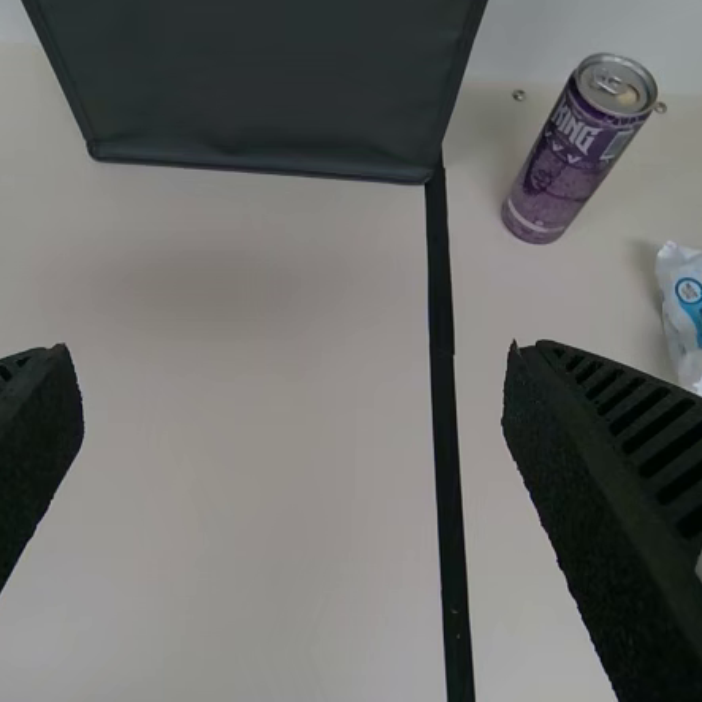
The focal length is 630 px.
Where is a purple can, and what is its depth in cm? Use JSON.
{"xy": [609, 99], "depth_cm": 39.8}
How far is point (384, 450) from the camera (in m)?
0.442
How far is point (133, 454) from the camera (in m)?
0.428
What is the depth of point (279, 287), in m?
0.490
